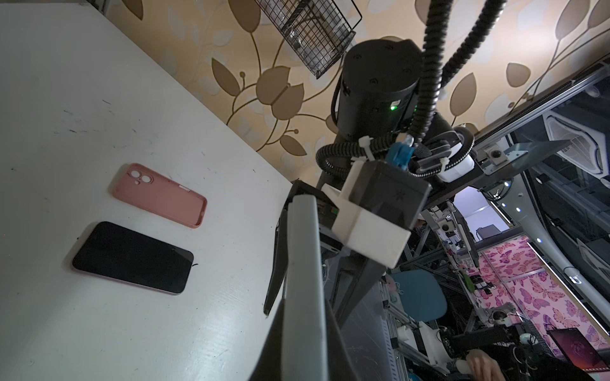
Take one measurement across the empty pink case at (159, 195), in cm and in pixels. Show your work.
True size ≈ 7.8 cm
Edges: (152, 213), (167, 177)
Apparent size = √((167 − 152)² + (213 − 177)²) = 39 px
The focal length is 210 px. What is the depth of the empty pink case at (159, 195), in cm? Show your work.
Distance from the camera = focal length × true size ÷ apparent size = 210 × 7.8 ÷ 39 = 42.0 cm
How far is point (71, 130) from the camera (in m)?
0.353
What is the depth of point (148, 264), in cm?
33.7
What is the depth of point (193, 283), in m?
0.374
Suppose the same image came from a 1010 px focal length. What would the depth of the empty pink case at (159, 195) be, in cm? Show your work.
Distance from the camera = focal length × true size ÷ apparent size = 1010 × 7.8 ÷ 39 = 202.0 cm
